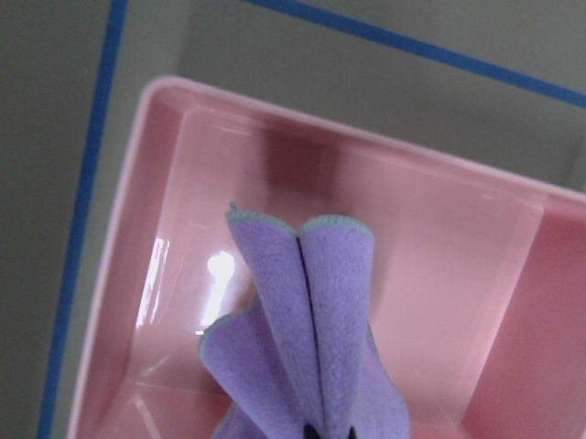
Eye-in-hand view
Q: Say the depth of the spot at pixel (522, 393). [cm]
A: about 33.2 cm
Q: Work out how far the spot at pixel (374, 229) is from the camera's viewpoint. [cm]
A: about 33.0 cm
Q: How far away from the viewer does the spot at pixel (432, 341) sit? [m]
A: about 0.360 m
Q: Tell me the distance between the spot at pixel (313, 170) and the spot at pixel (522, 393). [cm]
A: about 24.0 cm
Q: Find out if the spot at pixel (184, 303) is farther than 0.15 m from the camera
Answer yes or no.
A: yes
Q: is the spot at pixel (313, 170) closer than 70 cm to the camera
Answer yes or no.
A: yes
